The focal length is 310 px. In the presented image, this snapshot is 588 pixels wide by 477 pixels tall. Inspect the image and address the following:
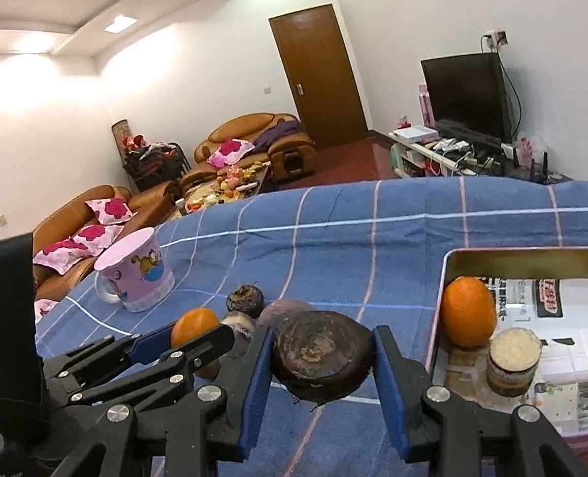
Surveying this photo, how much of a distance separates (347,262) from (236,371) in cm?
22.8

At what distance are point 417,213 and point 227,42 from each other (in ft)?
14.477

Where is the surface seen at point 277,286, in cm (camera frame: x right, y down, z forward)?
(-1.8, 5.1, 32.9)

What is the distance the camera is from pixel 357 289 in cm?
28.2

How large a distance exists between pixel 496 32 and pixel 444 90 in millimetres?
564

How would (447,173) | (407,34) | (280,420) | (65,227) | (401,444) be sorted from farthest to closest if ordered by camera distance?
(65,227) → (407,34) → (447,173) → (280,420) → (401,444)

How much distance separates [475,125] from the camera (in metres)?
1.398

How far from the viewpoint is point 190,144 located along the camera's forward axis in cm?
414.8

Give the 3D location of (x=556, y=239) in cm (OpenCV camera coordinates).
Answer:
(22.4, -0.2, 19.8)

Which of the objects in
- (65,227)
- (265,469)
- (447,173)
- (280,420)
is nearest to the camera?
(265,469)

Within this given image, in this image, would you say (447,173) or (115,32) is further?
(115,32)

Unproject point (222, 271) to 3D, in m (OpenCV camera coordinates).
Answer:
(-0.091, 0.041, 0.390)

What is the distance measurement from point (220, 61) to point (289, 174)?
204.9cm

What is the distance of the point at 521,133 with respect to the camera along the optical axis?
1.185m

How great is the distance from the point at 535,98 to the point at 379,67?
2.404 m

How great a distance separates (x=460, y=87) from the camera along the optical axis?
138.8 cm

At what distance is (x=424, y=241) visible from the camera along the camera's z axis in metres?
0.267

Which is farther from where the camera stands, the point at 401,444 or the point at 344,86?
the point at 344,86

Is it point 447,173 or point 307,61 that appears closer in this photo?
point 447,173

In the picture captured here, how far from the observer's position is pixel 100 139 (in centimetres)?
363.5

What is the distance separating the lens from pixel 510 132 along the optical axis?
1.153 meters

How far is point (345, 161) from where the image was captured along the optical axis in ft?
11.824

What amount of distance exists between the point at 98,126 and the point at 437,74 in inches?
166.62
